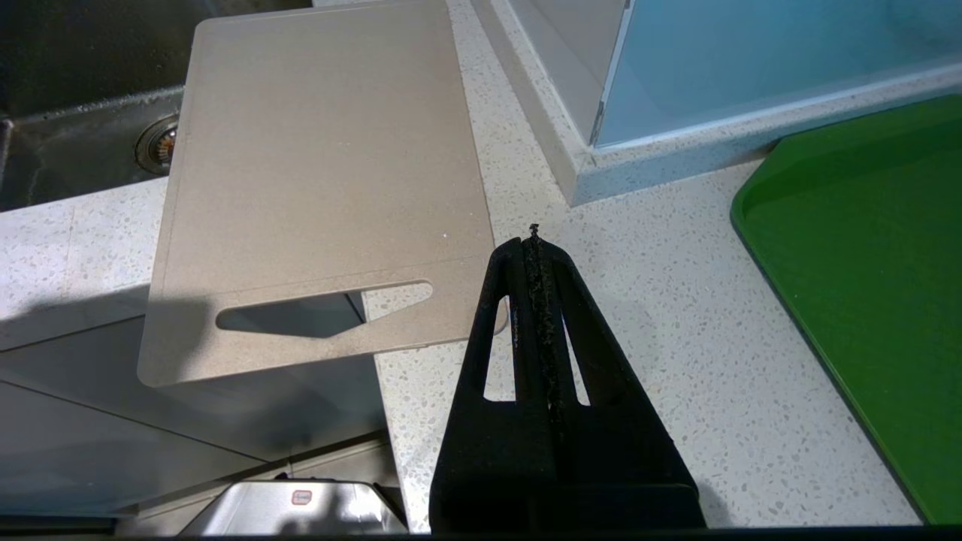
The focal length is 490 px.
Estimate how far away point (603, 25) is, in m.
0.27
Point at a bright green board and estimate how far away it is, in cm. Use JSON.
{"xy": [865, 264], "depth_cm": 34.3}
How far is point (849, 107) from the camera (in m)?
0.36
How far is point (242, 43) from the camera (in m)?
0.46
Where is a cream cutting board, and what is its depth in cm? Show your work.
Pixel: (315, 166)
Edges: (164, 206), (478, 162)
Size in the image = √((478 − 164)² + (206 − 162)²) = 317 px
Physical size ≈ 24.7 cm
Distance = focal length × physical size / size in the image = 490 × 24.7 / 317 = 38.2 cm
